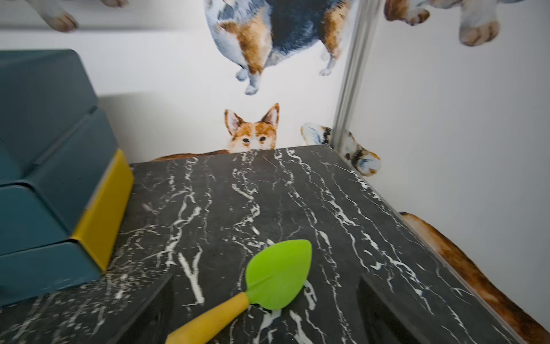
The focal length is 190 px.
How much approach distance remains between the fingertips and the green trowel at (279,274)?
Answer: 11.0cm.
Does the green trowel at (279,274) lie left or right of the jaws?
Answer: Right.
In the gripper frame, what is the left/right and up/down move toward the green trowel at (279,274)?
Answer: Right by 1.5cm and down by 13.5cm.
